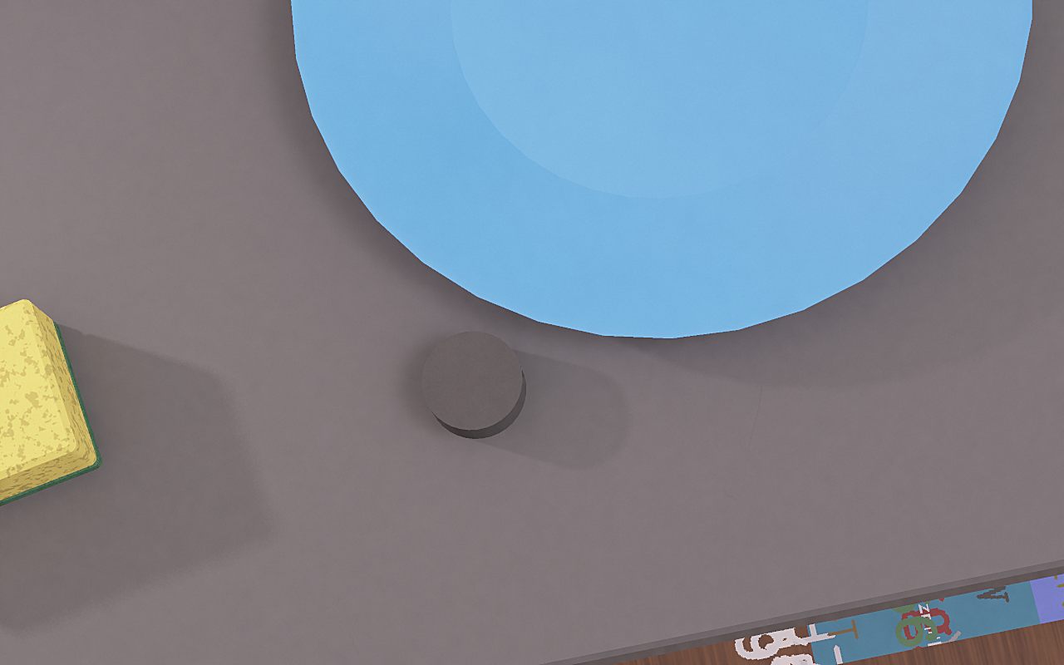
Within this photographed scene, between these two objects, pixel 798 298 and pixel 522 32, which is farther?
pixel 522 32

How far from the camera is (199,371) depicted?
739 mm

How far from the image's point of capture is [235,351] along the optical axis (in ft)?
2.428

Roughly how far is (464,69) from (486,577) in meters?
0.183

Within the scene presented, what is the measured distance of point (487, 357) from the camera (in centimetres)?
71.5

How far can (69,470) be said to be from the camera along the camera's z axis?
722mm

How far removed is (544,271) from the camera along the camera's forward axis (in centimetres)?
72.1

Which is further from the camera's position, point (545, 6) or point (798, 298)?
point (545, 6)

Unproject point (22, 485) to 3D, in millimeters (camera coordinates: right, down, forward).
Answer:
(-174, 52, 718)

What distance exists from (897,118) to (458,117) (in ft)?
0.506

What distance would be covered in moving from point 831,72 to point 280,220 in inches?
7.99

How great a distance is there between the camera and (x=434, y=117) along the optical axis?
74.5cm

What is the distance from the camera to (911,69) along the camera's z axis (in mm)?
734

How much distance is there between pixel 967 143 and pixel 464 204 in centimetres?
17.4

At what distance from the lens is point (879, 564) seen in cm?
70.3

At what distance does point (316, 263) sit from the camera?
2.445 feet

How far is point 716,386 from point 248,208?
0.589 feet

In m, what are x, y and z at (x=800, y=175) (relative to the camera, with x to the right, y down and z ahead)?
(0.094, -0.055, 0.731)

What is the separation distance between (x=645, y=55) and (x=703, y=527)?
6.72 inches

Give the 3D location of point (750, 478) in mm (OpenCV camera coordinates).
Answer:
(74, 50, 713)
